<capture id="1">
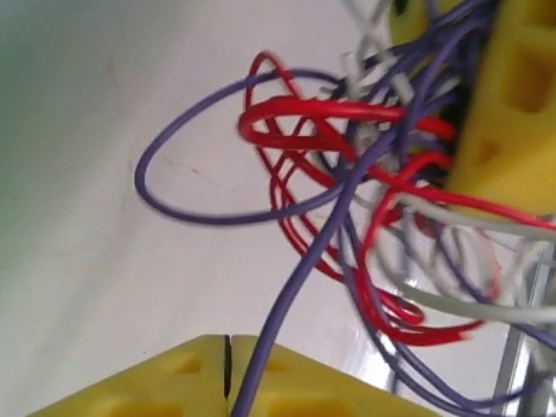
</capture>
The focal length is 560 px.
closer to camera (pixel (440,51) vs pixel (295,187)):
Pixel (440,51).
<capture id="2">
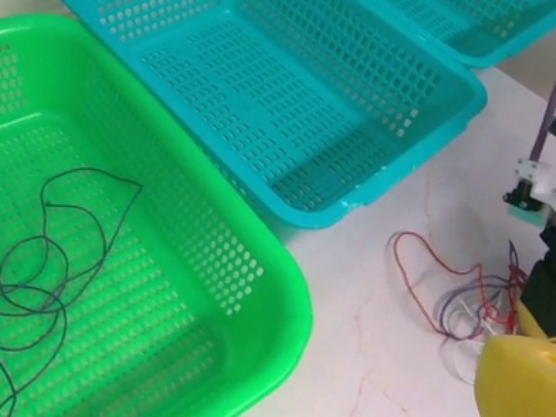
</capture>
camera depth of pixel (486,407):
9.9cm.
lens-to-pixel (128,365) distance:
40.5cm.
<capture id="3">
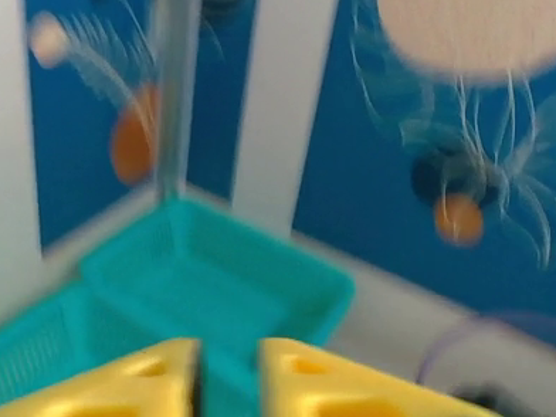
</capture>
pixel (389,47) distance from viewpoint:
70.4cm.
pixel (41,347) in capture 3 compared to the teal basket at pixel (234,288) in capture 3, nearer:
Pixel (41,347) in capture 3.
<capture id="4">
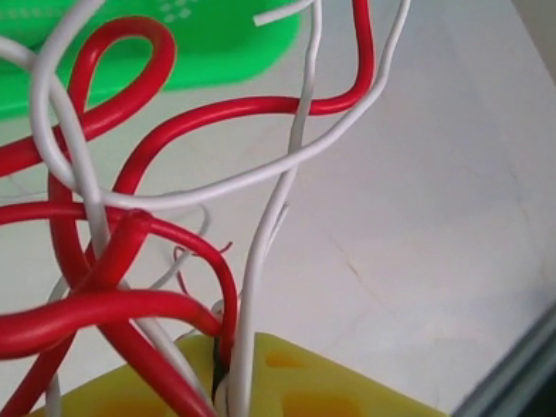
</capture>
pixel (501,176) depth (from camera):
53.7cm.
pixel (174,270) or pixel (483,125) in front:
Pixel (174,270).
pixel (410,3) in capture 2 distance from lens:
76.0cm.
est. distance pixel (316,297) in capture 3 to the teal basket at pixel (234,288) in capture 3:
14.5cm.
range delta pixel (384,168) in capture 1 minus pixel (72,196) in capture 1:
-16.8cm.
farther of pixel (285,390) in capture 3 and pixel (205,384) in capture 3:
Pixel (205,384) in capture 3.
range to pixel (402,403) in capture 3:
7.3cm.
